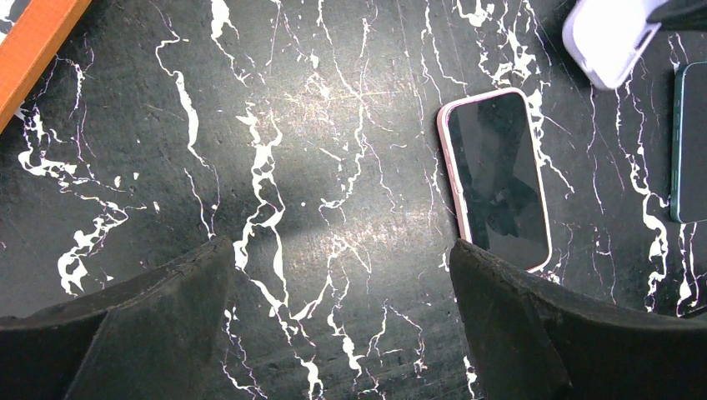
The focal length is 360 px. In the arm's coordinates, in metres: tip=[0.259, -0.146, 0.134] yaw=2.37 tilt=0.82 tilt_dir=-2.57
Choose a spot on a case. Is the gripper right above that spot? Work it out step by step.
Case: pixel (607, 31)
Spot straight below the gripper: (305, 215)
Gap right in the picture ~ 0.247 m
Gap up in the picture ~ 0.147 m
Picture right, in the arm's axes = (cos(yaw), sin(yaw)) = (cos(2.37), sin(2.37)) = (-0.717, 0.697)
Picture up, in the arm's axes = (-sin(yaw), cos(yaw)) = (-0.697, -0.717)
Move = gap right * picture right + gap up * picture up = 0.247 * (-0.717, 0.697) + 0.147 * (-0.697, -0.717) = (-0.280, 0.067) m
Goal = tip + move = (0.259, -0.146) + (-0.280, 0.067) = (-0.021, -0.079) m
Length of the move = sqrt((-0.280)**2 + 0.067**2) = 0.288 m
Lined up (within 0.02 m)? 0.288 >= 0.02, so no
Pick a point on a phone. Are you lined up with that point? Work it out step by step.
Phone: pixel (482, 121)
Spot straight below the gripper: (305, 215)
Gap right in the picture ~ 0.133 m
Gap up in the picture ~ 0.070 m
Picture right, in the arm's axes = (cos(yaw), sin(yaw)) = (cos(2.37), sin(2.37)) = (-0.717, 0.697)
Picture up, in the arm's axes = (-sin(yaw), cos(yaw)) = (-0.697, -0.717)
Move = gap right * picture right + gap up * picture up = 0.133 * (-0.717, 0.697) + 0.070 * (-0.697, -0.717) = (-0.144, 0.043) m
Goal = tip + move = (0.259, -0.146) + (-0.144, 0.043) = (0.115, -0.103) m
Length of the move = sqrt((-0.144)**2 + 0.043**2) = 0.150 m
Lined up (within 0.02 m)? 0.150 >= 0.02, so no
